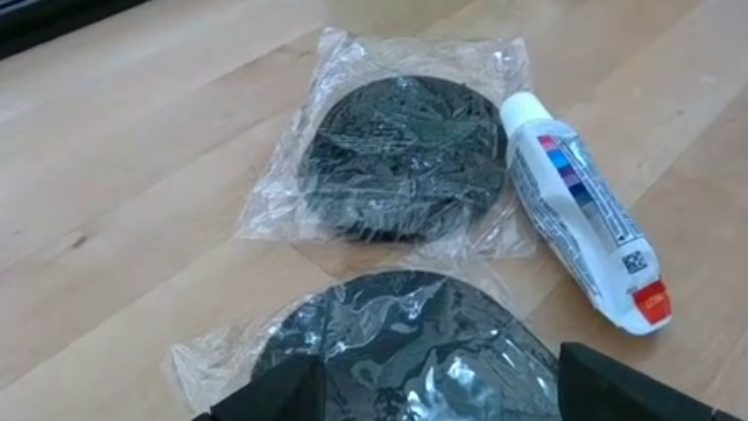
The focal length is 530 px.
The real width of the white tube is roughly 22 mm.
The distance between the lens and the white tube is 142 mm.
